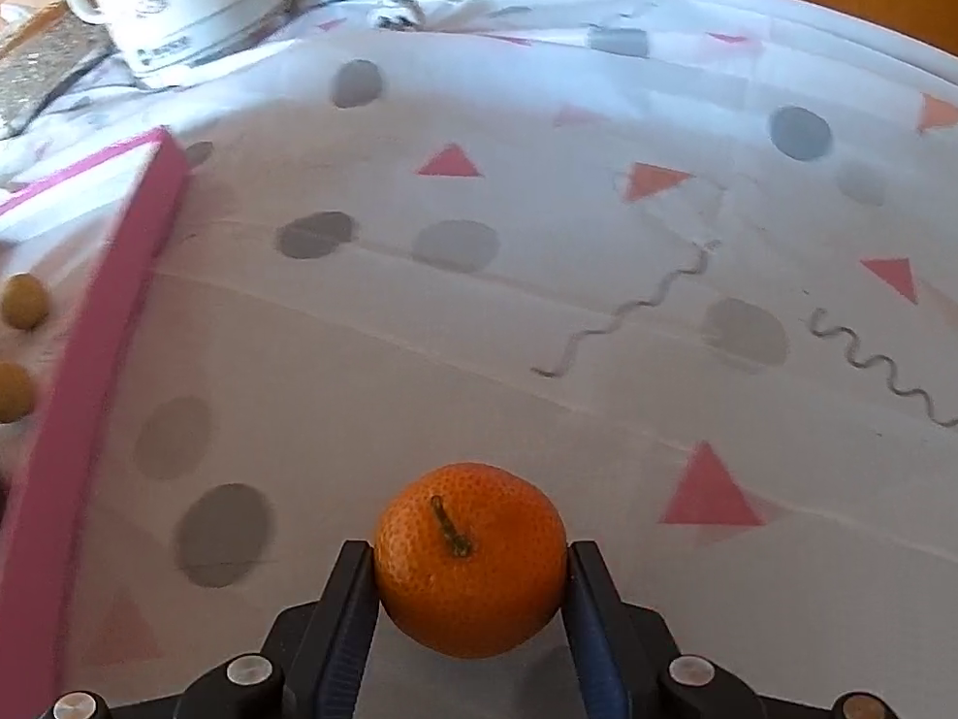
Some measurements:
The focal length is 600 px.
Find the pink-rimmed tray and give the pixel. [84, 420]
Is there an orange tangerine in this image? yes
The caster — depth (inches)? no caster in this image
